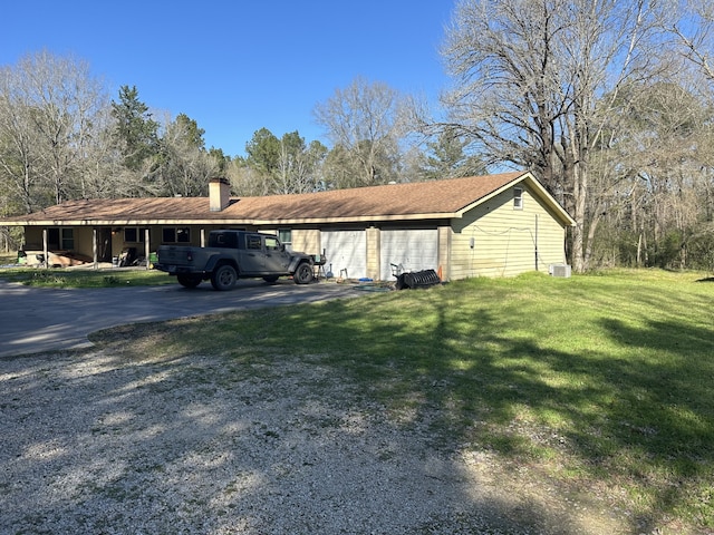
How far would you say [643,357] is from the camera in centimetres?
681

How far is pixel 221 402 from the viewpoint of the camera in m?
4.86

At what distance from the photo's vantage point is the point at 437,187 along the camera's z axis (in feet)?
65.6

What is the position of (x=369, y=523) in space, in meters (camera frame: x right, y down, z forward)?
(0.07, 1.49, 2.83)

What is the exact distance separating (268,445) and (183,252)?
11.3 meters

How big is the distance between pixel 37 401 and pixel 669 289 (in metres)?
17.9

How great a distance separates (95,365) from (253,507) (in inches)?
175

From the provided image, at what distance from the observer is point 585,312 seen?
1062cm

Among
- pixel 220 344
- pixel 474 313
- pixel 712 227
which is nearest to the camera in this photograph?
pixel 220 344

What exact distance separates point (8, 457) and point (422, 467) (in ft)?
10.0

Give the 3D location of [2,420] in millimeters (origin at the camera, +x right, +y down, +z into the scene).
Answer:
(-3158, 1368, 4344)

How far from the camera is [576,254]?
25297 mm

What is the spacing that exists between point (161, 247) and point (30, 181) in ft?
85.7

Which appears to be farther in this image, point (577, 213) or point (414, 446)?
point (577, 213)

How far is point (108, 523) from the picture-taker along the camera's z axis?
277cm

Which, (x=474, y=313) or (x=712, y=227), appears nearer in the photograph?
(x=474, y=313)

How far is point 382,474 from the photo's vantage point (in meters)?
3.45

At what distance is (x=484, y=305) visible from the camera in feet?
38.1

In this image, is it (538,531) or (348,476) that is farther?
(348,476)

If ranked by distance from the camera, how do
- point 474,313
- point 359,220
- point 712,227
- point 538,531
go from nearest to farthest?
point 538,531
point 474,313
point 359,220
point 712,227

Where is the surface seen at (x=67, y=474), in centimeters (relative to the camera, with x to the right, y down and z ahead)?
(-199, 143, 336)

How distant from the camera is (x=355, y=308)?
1157 cm

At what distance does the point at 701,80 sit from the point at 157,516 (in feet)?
92.3
